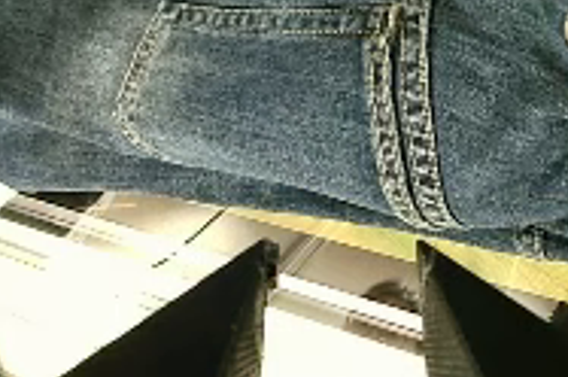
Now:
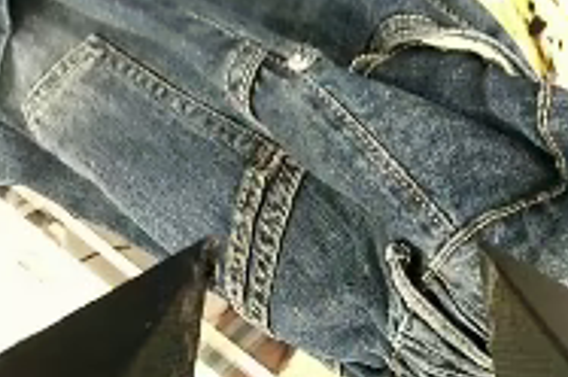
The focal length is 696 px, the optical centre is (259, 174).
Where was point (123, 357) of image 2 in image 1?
on the gripper
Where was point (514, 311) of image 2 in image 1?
on the gripper
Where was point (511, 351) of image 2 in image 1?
on the gripper
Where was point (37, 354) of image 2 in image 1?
on the gripper
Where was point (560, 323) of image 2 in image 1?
on the gripper
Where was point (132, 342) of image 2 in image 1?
on the gripper
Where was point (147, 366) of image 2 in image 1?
on the gripper
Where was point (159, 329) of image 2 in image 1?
on the gripper
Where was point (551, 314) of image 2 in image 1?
on the gripper
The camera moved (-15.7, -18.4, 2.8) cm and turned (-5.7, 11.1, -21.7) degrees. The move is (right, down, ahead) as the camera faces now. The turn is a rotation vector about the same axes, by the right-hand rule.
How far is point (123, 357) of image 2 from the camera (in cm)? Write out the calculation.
Same point in image 1: it moves with the camera, so can't triangulate
Estimated depth ≈ 11.3 cm
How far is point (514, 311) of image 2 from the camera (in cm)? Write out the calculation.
Same point in image 1: it moves with the camera, so can't triangulate
Estimated depth ≈ 13.7 cm
